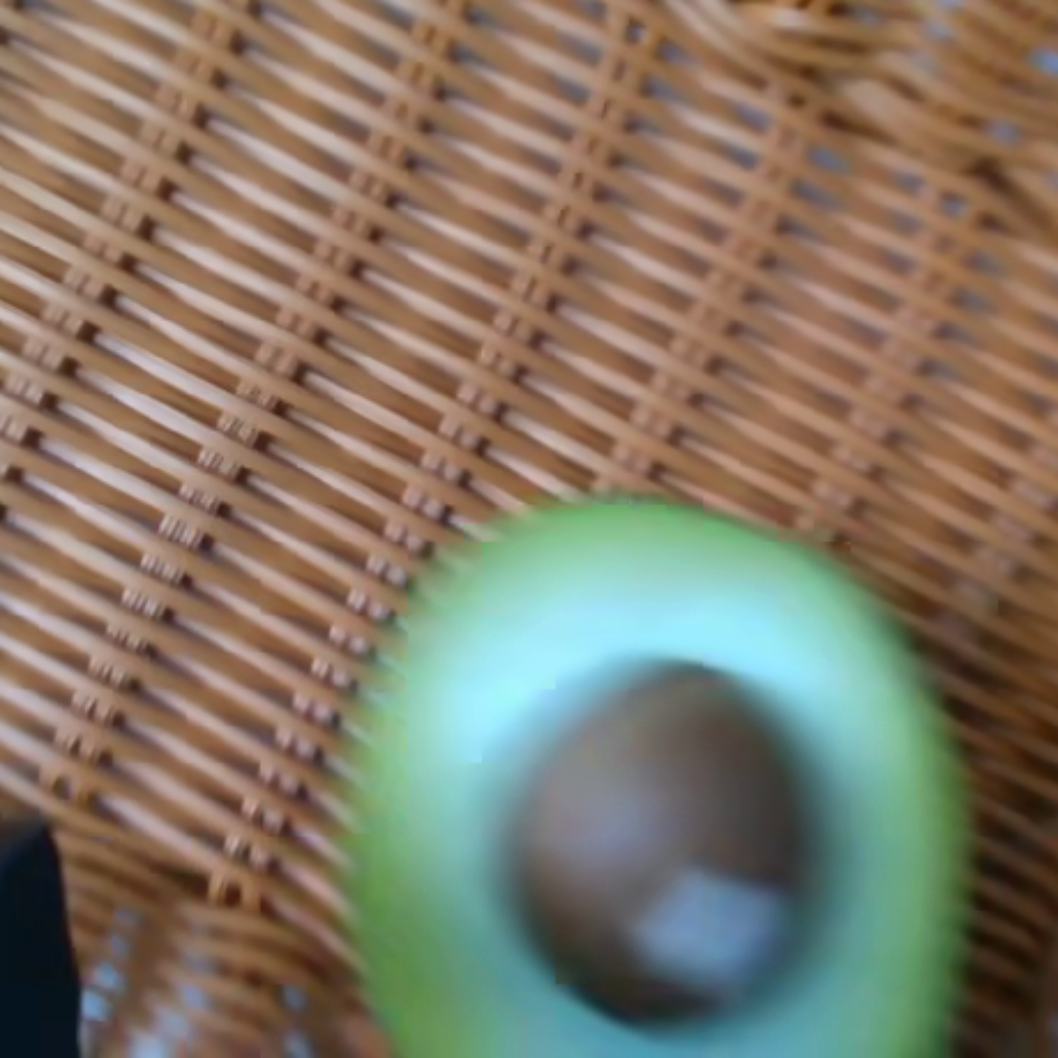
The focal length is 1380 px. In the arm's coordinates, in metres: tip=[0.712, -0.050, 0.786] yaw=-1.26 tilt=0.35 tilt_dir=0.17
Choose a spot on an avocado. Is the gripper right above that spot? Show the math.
Avocado: pixel (660, 794)
Where the gripper would land: (571, 762)
Offset right in the image: about 0.010 m
Offset up in the image: about -0.003 m
Image right, in the arm's axes = (cos(yaw), sin(yaw)) = (cos(-1.26), sin(-1.26)) = (0.306, -0.952)
Image up, in the arm's axes = (-sin(yaw), cos(yaw)) = (0.952, 0.306)
Move = offset right * image right + offset up * image up = 0.010 * (0.306, -0.952) + (-0.003) * (0.952, 0.306) = (0.000, -0.010) m
New position = tip + move = (0.712, -0.050) + (0.000, -0.010) = (0.712, -0.060) m
Length of the move = sqrt(0.000^2 + (-0.010)^2) = 0.010 m
Lined up (within 0.02 m)? 0.010 < 0.02, so yes
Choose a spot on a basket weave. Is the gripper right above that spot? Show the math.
Basket weave: pixel (280, 298)
Where the gripper would land: (571, 762)
Offset right in the image: about -0.039 m
Offset up in the image: about 0.059 m
Image right, in the arm's axes = (cos(yaw), sin(yaw)) = (cos(-1.26), sin(-1.26)) = (0.306, -0.952)
Image up, in the arm's axes = (-sin(yaw), cos(yaw)) = (0.952, 0.306)
Move = offset right * image right + offset up * image up = -0.039 * (0.306, -0.952) + 0.059 * (0.952, 0.306) = (0.044, 0.055) m
New position = tip + move = (0.712, -0.050) + (0.044, 0.055) = (0.756, 0.005) m
Length of the move = sqrt(0.044^2 + 0.055^2) = 0.070 m
Lined up (within 0.02 m)? 0.070 >= 0.02, so no
